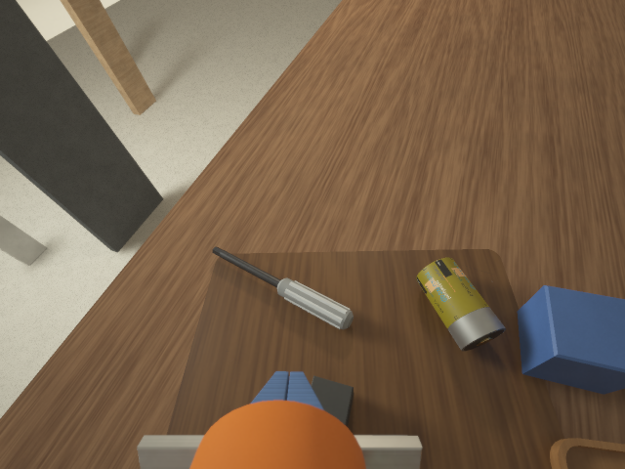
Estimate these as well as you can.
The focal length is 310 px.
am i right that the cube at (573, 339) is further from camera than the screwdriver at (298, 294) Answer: No
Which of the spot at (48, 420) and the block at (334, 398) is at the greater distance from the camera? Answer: spot at (48, 420)
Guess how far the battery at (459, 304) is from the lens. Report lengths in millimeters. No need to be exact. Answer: 216
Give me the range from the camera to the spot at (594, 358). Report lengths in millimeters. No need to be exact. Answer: 173
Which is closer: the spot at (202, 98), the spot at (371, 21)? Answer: spot at (371, 21)
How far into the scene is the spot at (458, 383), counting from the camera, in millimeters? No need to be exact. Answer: 215
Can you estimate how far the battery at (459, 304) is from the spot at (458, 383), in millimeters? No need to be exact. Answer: 55
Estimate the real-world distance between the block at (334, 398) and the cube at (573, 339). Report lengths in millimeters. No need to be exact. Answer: 146
